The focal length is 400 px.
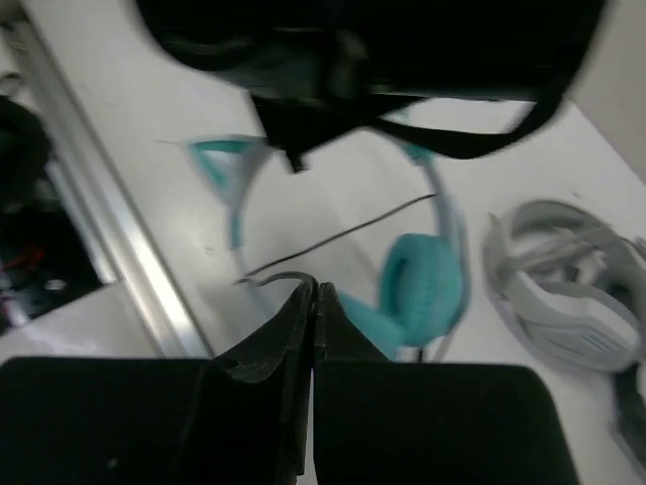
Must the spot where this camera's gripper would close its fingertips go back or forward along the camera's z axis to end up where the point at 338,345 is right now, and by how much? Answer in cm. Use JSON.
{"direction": "back", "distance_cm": 6.3}

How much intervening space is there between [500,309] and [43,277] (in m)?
0.491

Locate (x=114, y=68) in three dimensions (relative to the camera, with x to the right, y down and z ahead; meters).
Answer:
(-0.264, -0.208, 0.475)

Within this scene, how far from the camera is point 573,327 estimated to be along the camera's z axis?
0.410 m

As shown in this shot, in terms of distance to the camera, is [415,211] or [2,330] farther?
[415,211]

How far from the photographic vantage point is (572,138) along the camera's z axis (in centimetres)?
63.8

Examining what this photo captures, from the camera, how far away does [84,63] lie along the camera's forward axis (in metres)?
0.467

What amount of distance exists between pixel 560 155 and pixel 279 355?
671 millimetres

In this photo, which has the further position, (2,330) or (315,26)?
(2,330)

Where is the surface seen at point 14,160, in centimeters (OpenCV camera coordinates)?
(-22.6, -5.7, 27.9)

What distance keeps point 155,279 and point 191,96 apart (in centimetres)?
23.5

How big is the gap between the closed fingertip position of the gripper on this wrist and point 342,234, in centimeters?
31.8

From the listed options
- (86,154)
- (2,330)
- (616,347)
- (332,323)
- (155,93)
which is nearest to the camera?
(332,323)

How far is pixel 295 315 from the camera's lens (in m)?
0.105

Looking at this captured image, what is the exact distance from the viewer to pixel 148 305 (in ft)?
1.262

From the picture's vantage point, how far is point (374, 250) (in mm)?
470

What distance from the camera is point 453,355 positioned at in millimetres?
443

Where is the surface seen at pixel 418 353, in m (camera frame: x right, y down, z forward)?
(0.094, 0.124, 0.431)

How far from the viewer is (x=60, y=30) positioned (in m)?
0.476

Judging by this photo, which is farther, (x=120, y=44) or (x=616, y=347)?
(x=120, y=44)

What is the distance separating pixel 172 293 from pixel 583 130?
676mm

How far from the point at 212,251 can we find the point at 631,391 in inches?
19.67

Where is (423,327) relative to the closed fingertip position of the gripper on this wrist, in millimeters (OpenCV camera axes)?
(73, 45, 141)

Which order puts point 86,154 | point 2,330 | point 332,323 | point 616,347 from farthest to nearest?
point 86,154
point 616,347
point 2,330
point 332,323

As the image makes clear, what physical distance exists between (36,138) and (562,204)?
570 mm

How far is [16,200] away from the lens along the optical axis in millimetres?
292

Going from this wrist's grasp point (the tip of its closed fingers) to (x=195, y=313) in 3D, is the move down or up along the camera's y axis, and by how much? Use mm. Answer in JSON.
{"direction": "down", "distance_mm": 55}
